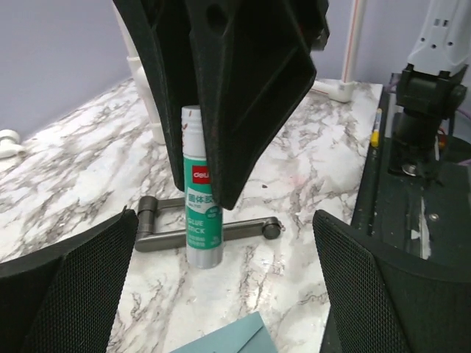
To bring the tool in line with the teal envelope, nudge it right.
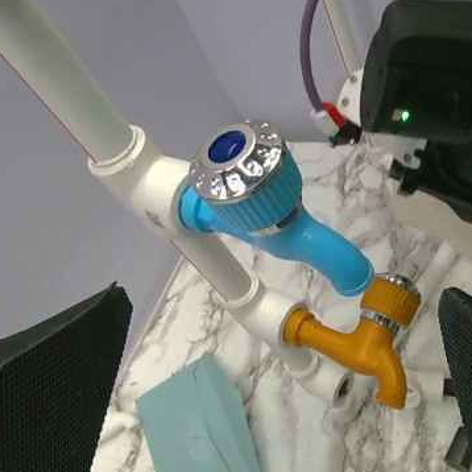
To bring the tool in line with the white pipe at pixel [16, 27], nudge it left.
